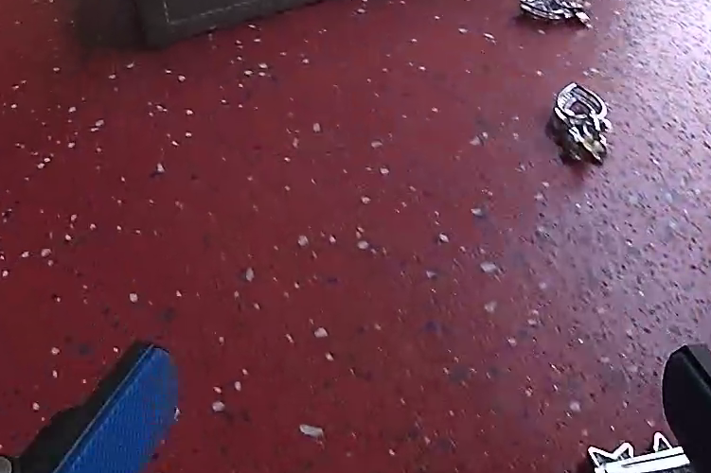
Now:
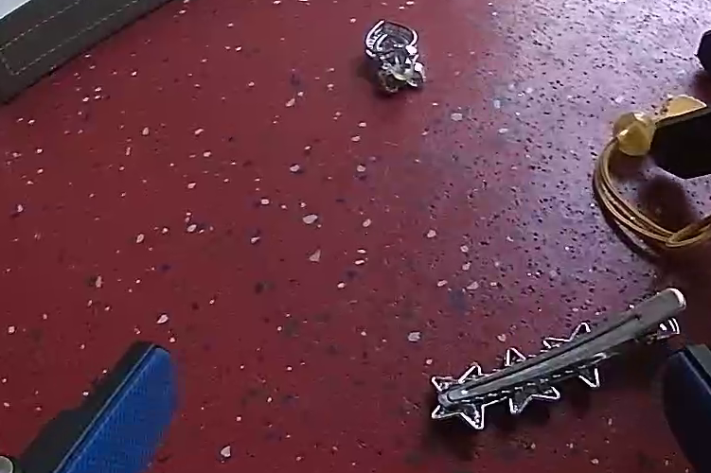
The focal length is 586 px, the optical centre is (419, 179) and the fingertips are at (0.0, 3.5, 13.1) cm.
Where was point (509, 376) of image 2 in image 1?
[657, 461]
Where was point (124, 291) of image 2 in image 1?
[278, 293]
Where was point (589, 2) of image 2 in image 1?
out of view
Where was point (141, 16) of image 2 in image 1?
[315, 2]
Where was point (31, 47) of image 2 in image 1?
[196, 1]
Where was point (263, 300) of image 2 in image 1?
[432, 338]
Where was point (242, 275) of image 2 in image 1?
[413, 308]
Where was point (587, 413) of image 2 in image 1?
out of view
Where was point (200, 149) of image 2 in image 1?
[377, 164]
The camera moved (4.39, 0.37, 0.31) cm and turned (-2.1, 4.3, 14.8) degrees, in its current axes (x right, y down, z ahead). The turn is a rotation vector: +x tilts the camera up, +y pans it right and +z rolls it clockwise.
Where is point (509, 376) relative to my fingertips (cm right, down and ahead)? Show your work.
In image 1: (657, 461)
Lens distortion: too large to triangulate
Depth by eye ≈ 12.6 cm
Right of the camera ≈ 2.0 cm
Down from the camera ≈ 4.5 cm
From the fingertips = (right, down, depth) - fingertips = (2.0, 4.5, 12.6) - (0.0, 3.5, 13.1) = (2.0, 1.0, -0.5) cm
Between the fingers? maybe
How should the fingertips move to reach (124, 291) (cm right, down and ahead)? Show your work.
In image 1: (278, 293)
Lens distortion: too large to triangulate
Depth by eye ≈ 15.3 cm
Right of the camera ≈ -8.6 cm
Down from the camera ≈ 3.3 cm
From the fingertips = (right, down, depth) - fingertips = (-8.6, 3.3, 15.3) - (0.0, 3.5, 13.1) = (-8.6, -0.2, 2.2) cm
Between the fingers? no
